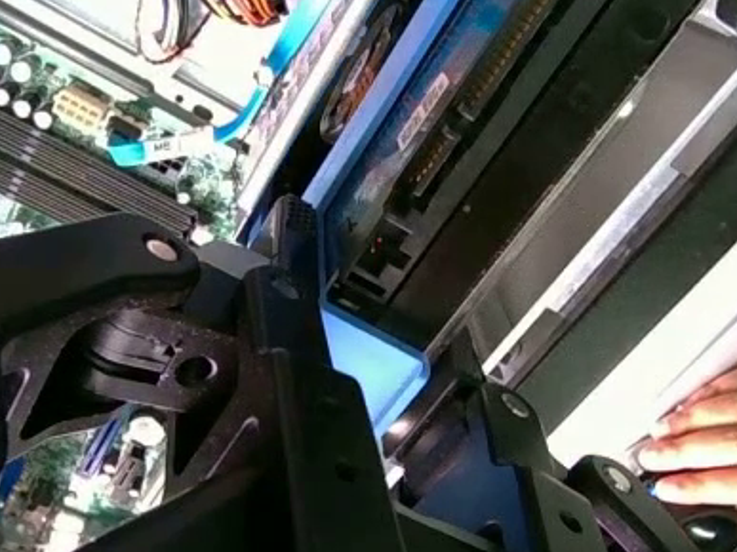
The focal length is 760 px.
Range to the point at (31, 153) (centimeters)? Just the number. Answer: 31.4
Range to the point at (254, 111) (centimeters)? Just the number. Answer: 26.3
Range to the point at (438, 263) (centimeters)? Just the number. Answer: 14.1
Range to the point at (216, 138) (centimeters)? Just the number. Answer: 27.5
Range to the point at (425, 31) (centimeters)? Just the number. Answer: 14.5
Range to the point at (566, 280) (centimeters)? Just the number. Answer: 19.7
